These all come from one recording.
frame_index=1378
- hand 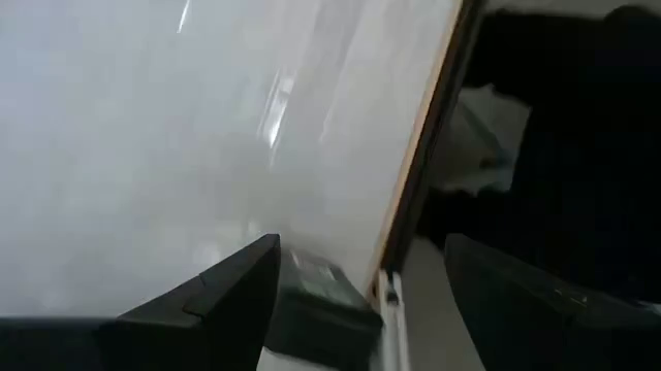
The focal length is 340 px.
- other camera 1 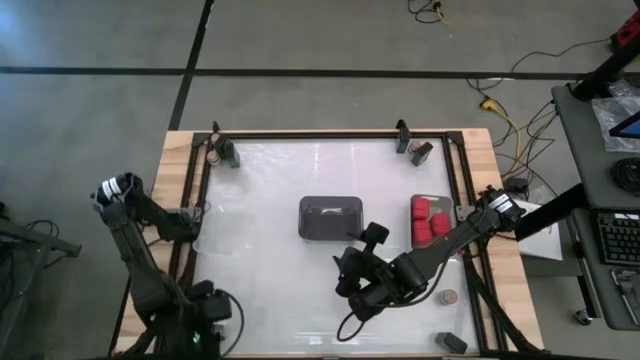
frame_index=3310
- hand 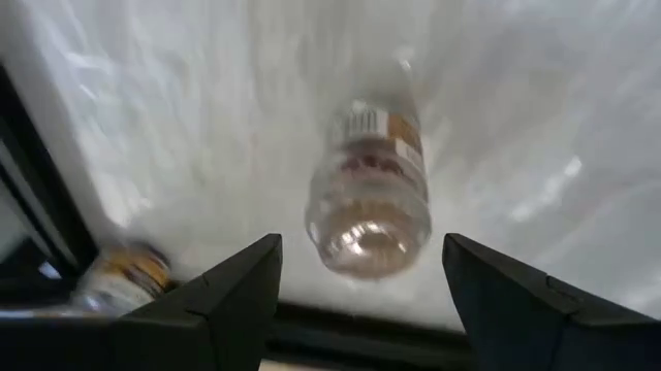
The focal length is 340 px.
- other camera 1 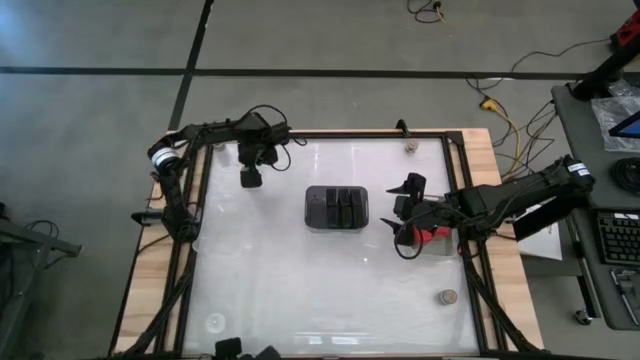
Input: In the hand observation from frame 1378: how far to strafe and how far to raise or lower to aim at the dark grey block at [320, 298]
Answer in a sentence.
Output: In its own frame, the gripper should go toward the dark grey block at [320, 298] by 0.017 meters left and 0.052 meters down.
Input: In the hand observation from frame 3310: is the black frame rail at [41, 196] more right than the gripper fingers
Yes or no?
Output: no
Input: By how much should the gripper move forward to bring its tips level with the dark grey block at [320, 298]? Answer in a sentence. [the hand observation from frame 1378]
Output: Only counting the approach direction, the dark grey block at [320, 298] is forward of the fingertip plane by 0.040 meters.
